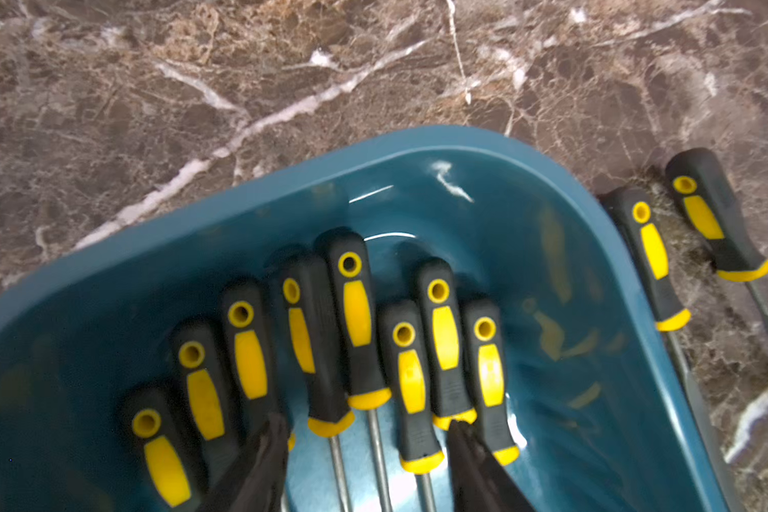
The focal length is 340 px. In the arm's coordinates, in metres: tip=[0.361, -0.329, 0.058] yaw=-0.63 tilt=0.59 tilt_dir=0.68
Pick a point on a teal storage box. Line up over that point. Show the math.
Teal storage box: at (15, 469)
Going straight down, the gripper lands at: (352, 402)
Offset right in the image ≈ -0.085 m
Offset up in the image ≈ -0.001 m
Image right, in the arm's axes = (cos(yaw), sin(yaw)) = (cos(-0.63), sin(-0.63)) = (0.808, -0.589)
Image up, in the arm's axes = (-sin(yaw), cos(yaw)) = (0.589, 0.808)
Move = offset right × image right + offset up × image up = -0.085 × (0.808, -0.589) + (-0.001) × (0.589, 0.808) = (-0.069, 0.049) m
Target = tip + move = (0.361, -0.329) + (-0.069, 0.049) = (0.292, -0.280) m
Length of the move = √((-0.069)² + 0.049²) = 0.085 m
Lined up before the move (within 0.02 m)? 0.085 ≥ 0.02, so no
